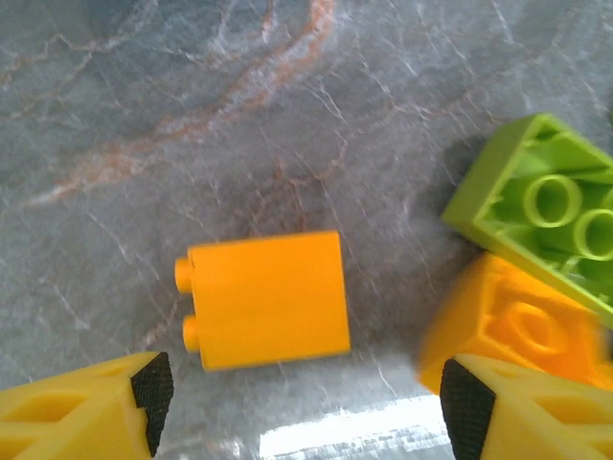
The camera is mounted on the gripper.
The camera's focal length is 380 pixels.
If someone viewed this photo upside down, would the lime green plastic brick at (533,200) look lower than the small square orange plastic brick at (501,313) to them?
=> yes
Which object has less sideways clearance from the picture's left border, the lime green plastic brick at (533,200) or the small orange lego at (269,294)?
=> the small orange lego
Mirror the photo across its vertical centre line. From the small orange lego at (269,294), which way is the small square orange plastic brick at (501,313) now, right or left?
=> left
Which image half, left or right, should the arm drop a lid in so it shares a side with the lime green plastic brick at (533,200)?
=> right
What sign is the small square orange plastic brick at (501,313)'s horizontal offset from centre if leftward counts as positive, positive or negative?
=> negative
